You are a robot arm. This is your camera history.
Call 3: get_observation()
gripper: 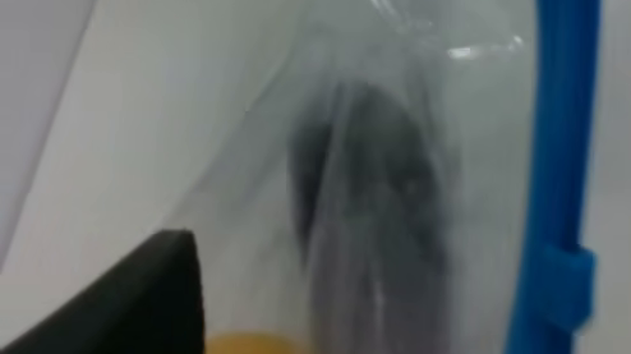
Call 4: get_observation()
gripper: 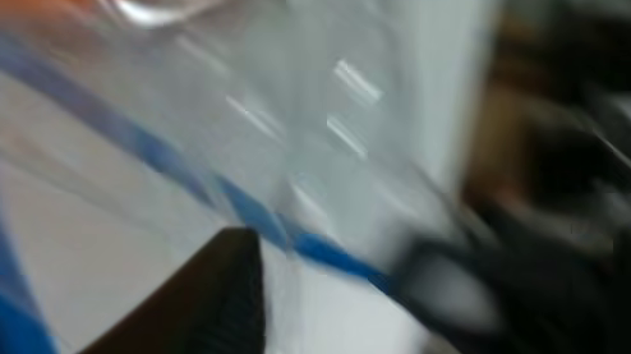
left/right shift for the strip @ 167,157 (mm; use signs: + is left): 90
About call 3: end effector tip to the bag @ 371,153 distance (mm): 121
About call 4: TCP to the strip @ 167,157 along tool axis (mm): 142
